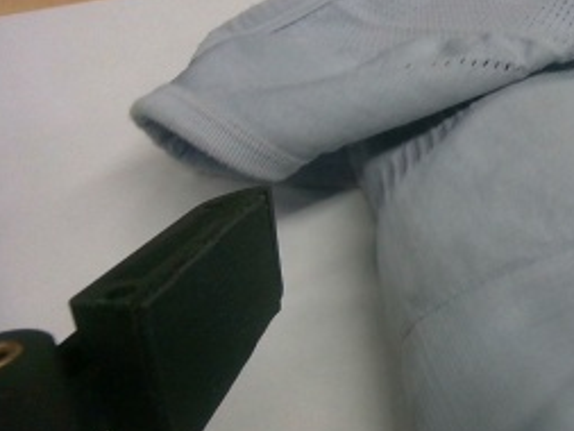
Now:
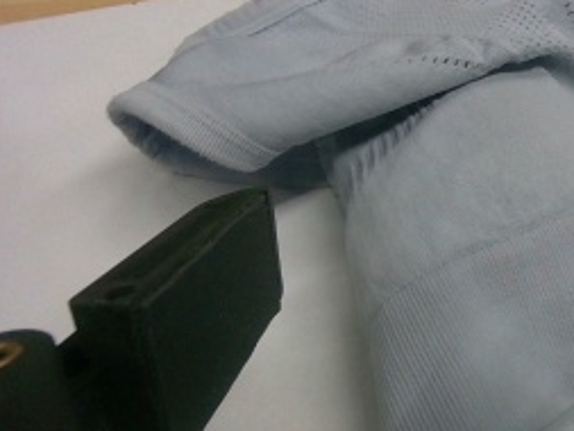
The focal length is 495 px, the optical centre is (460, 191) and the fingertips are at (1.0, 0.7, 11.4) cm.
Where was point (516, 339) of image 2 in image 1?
[556, 364]
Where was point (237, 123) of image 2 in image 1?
[265, 133]
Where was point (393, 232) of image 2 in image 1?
[427, 246]
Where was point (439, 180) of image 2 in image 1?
[476, 190]
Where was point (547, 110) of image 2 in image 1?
out of view
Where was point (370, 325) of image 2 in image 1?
[402, 344]
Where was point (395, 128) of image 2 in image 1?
[430, 131]
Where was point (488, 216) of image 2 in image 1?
[529, 231]
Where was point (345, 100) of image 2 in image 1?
[378, 108]
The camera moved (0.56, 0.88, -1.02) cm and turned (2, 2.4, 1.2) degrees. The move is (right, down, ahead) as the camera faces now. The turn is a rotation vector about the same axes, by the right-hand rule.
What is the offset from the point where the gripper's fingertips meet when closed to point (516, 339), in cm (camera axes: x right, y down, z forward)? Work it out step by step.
In image 1: (556, 364)
Lens distortion: small
Corrected for the turn = (556, 364) rotated by (-2, -2.4, -1.2) degrees = (540, 380)
Parallax in y = 380 − 339 = 41 px
Pixels from centre = 380 − 191 = 189 px
Depth = (focal length × move down − pixels from centre × move ahead) / parallax = (495 × 0.88 − 189 × (-1.02)) / 41 = (435.6 − (-192.78)) / 41 = 628.38 / 41 = 15.3 cm
Right of the camera = (x − centre x) × depth / focal length = (516 − 460) × 15.3 / 495 = 1.7 cm
Down from the camera = (y − centre y) × depth / focal length = (339 − 191) × 15.3 / 495 = 4.6 cm
From the fingertips = (right, down, depth) − fingertips = (1.7, 4.6, 15.3) − (1.0, 0.7, 11.4) = (0.7, 3.9, 3.9) cm
Between the fingers? no
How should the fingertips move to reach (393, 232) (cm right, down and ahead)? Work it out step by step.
In image 1: (427, 246)
Lens distortion: small
Corrected for the turn = (427, 246) rotated by (-2, -2.4, -1.2) degrees = (407, 265)
Parallax in y = 265 − 232 = 33 px
Pixels from centre = 265 − 191 = 74 px
Depth = (focal length × move down − pixels from centre × move ahead) / parallax = (495 × 0.88 − 74 × (-1.02)) / 33 = (435.6 − (-75.48)) / 33 = 511.08 / 33 = 15.5 cm
Right of the camera = (x − centre x) × depth / focal length = (393 − 460) × 15.5 / 495 = -2.1 cm
Down from the camera = (y − centre y) × depth / focal length = (232 − 191) × 15.5 / 495 = 1.3 cm
From the fingertips = (right, down, depth) − fingertips = (-2.1, 1.3, 15.5) − (1.0, 0.7, 11.4) = (-3.1, 0.6, 4.1) cm
Between the fingers? no
